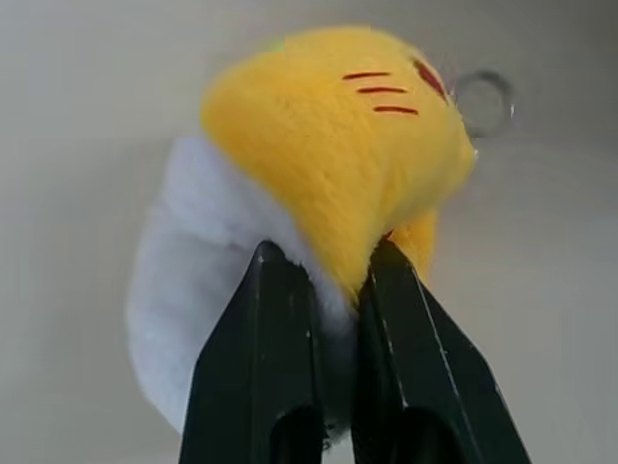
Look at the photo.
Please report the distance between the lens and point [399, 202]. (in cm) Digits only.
8.5

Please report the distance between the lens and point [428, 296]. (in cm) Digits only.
7.2

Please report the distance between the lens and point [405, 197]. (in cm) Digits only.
8.6

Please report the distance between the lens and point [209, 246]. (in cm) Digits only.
9.6

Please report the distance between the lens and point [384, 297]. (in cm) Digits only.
7.0

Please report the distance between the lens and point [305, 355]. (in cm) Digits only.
6.4

